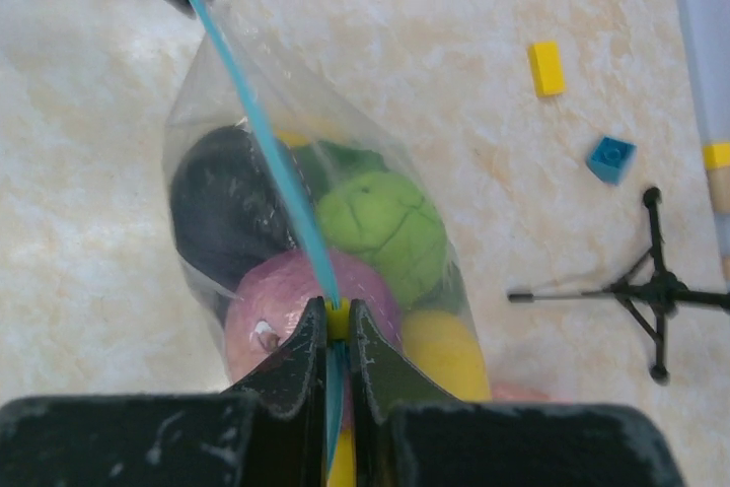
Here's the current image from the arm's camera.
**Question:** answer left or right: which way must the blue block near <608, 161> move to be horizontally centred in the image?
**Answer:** left

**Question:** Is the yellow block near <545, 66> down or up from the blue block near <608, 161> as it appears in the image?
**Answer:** up

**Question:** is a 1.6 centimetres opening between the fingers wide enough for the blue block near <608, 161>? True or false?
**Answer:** false

